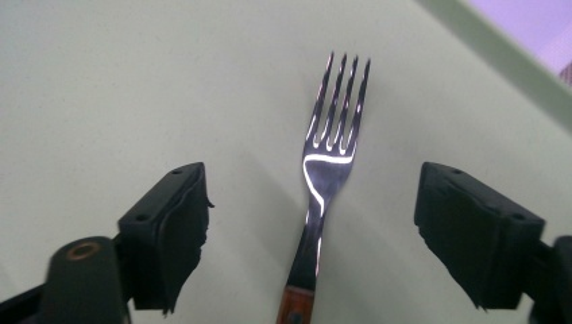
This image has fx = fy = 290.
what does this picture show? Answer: a metal fork with a brownish-red handle lies on a pale surface between two black gripper fingers.
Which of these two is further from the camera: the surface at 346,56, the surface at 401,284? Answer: the surface at 346,56
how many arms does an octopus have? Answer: eight arms
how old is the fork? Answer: can't tell from a photo
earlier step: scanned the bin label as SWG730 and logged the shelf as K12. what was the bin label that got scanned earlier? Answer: the bin label was SWG730.
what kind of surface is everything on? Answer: a plain, pale greyish surface
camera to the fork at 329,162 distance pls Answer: 14.4 cm
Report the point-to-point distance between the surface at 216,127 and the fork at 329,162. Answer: 6.0 cm
